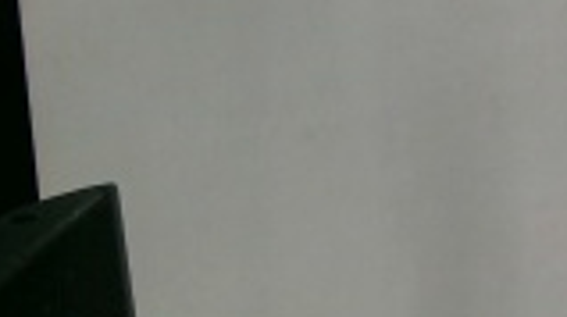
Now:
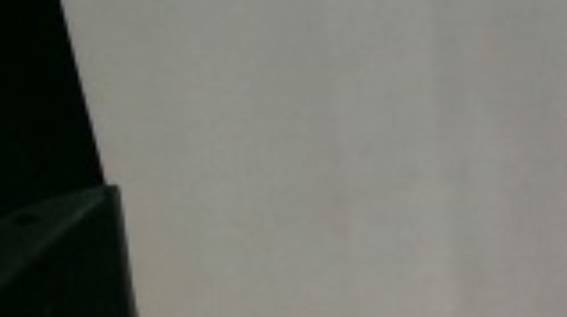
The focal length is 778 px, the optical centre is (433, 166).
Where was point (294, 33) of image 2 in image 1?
[273, 299]
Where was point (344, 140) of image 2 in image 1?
out of view
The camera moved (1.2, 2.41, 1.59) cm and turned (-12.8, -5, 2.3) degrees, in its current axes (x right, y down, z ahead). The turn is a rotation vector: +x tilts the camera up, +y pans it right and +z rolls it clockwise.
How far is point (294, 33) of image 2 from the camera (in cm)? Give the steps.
Match in image 1: (273, 299)
Lens distortion: small
Corrected for the turn = (273, 299) rotated by (12.8, 5, -2.3) degrees = (346, 128)
Disparity in y = 128 − 33 = 95 px
Pixels from centre = 128 − 166 = -38 px
Depth = (focal length × move down − pixels from centre × move ahead) / disparity = (778 × 2.41 − (-38) × 1.59) / 95 = (1874.98 − (-60.42)) / 95 = 1935.4 / 95 = 20.4 cm
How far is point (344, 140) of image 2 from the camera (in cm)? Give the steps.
Match in image 1: out of view, so can't triangulate
Depth ≈ 20.8 cm
